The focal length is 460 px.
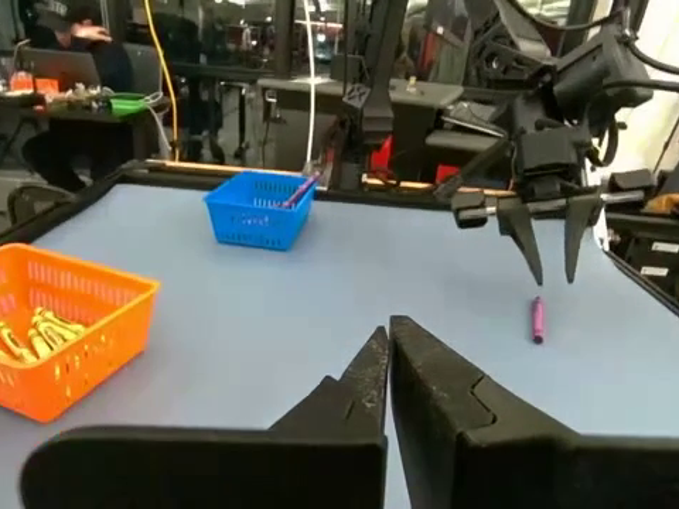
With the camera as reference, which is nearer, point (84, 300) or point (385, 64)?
point (84, 300)

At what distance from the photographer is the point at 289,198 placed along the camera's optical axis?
0.662 m

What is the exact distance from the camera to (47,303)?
1.238 feet

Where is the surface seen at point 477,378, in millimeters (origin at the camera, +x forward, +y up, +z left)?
(72, -20, -22)

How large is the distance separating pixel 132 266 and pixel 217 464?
49.2 cm

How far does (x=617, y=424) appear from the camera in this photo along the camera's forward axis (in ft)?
1.087

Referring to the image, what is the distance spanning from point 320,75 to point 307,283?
31.75 inches

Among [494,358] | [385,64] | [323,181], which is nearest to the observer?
[494,358]

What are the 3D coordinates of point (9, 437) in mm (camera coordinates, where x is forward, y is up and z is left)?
(268, -110, 198)

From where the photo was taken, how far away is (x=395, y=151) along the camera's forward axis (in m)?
1.095

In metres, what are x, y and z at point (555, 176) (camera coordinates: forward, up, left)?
(0.440, 0.075, -0.207)

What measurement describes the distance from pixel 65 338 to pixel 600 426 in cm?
40.1

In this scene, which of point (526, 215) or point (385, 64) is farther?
point (385, 64)

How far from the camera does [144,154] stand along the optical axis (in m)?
2.192

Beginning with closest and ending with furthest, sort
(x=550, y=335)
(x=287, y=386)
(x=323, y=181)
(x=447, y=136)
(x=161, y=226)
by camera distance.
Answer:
(x=287, y=386) → (x=550, y=335) → (x=161, y=226) → (x=323, y=181) → (x=447, y=136)

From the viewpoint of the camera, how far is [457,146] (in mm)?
1021

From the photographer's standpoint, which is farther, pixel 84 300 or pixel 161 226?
pixel 161 226

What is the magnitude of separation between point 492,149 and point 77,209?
2.017ft

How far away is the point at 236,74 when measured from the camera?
3271mm

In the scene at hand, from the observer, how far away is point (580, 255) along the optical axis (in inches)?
24.72

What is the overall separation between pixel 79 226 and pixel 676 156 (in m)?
3.579

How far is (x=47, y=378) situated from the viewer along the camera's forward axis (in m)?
0.265

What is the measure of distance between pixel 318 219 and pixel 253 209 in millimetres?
145
